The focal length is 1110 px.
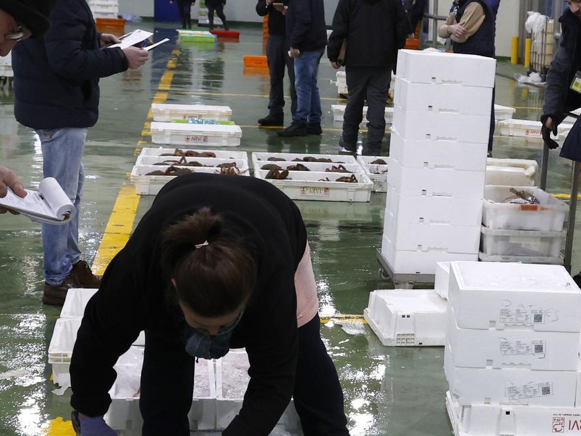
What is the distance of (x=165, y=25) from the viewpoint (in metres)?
33.2

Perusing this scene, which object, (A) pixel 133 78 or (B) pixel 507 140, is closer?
(B) pixel 507 140

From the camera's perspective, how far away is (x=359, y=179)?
9407 mm

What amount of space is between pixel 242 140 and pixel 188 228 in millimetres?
9769

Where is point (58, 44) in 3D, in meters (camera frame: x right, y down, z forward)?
(-1.15, -0.86, 5.46)

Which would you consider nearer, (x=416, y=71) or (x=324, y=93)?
(x=416, y=71)

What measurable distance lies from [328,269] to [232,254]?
4.56 metres

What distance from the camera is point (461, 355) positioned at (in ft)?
14.5

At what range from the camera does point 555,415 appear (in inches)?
177

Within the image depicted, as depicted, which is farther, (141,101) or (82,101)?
(141,101)

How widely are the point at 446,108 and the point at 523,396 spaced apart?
231 cm

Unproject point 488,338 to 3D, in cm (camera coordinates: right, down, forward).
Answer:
(77, 47, 440)

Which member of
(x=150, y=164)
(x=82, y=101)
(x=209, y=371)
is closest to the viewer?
(x=209, y=371)

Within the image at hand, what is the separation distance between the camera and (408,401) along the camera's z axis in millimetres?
4975

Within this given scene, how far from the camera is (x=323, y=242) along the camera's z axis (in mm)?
7883

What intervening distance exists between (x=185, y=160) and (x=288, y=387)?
6639 mm

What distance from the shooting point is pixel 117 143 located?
38.3 feet

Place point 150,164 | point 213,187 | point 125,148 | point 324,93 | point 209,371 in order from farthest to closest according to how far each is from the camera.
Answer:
point 324,93, point 125,148, point 150,164, point 209,371, point 213,187

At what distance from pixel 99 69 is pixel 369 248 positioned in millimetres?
2820

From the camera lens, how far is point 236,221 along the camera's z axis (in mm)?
2817

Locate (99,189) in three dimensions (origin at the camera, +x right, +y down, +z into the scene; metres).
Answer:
(-1.60, -0.24, 9.20)

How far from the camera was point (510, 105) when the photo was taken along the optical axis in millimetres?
16343

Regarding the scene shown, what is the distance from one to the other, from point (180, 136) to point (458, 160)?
522 cm
